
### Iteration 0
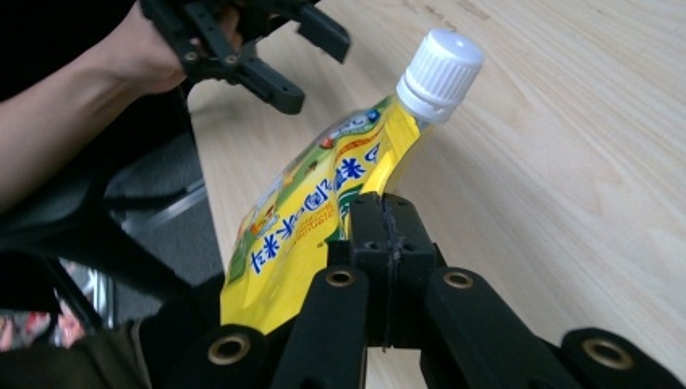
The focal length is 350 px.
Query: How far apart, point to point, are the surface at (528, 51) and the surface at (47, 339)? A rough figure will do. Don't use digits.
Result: sixty inches
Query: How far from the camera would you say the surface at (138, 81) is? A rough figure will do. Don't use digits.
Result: eleven inches
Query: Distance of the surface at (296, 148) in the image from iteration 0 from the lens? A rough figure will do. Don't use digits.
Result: twelve inches
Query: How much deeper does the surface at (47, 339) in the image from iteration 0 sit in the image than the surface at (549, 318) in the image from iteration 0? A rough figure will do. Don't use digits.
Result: thirty-seven inches

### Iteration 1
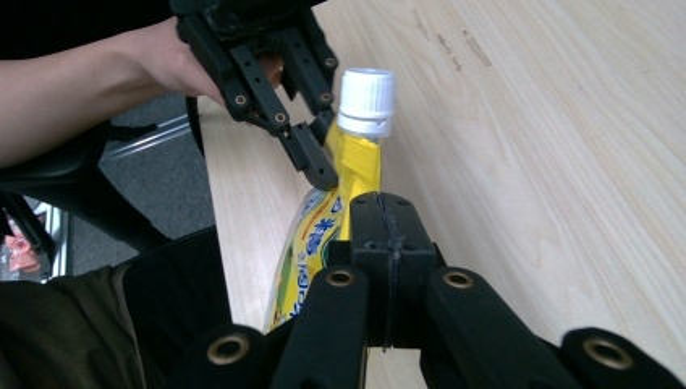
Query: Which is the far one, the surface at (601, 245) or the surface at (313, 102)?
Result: the surface at (601, 245)
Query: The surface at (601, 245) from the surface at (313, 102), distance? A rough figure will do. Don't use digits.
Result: nine inches
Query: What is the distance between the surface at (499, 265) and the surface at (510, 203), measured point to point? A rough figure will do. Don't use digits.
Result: two inches

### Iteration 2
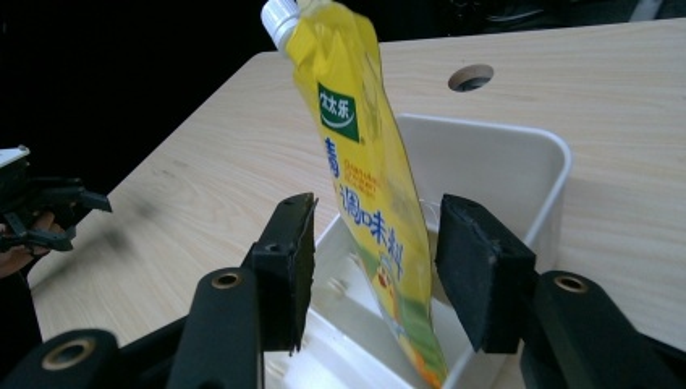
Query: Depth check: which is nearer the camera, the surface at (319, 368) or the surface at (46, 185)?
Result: the surface at (319, 368)
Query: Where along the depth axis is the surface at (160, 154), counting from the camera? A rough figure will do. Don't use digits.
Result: twenty-six inches
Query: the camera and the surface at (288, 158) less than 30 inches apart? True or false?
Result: true

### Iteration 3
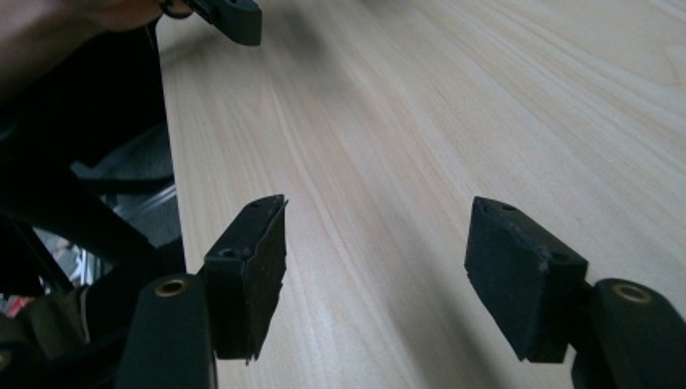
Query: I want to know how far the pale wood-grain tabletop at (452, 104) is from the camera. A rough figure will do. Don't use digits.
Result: seven inches
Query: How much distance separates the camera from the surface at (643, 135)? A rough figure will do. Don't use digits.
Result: five inches
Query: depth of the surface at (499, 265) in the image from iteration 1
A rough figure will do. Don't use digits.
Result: ten inches
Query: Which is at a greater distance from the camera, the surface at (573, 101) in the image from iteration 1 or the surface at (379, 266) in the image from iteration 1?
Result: the surface at (573, 101) in the image from iteration 1
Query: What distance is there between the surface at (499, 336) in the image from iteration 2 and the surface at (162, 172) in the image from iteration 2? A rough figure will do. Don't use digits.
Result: twenty-five inches
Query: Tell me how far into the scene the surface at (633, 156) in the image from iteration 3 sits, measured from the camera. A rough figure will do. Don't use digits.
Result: five inches
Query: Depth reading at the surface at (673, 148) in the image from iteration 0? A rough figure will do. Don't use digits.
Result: eight inches
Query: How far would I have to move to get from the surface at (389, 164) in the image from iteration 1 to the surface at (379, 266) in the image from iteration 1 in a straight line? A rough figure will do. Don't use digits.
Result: ten inches
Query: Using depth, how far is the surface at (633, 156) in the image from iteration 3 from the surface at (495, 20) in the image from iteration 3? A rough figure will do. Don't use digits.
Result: four inches
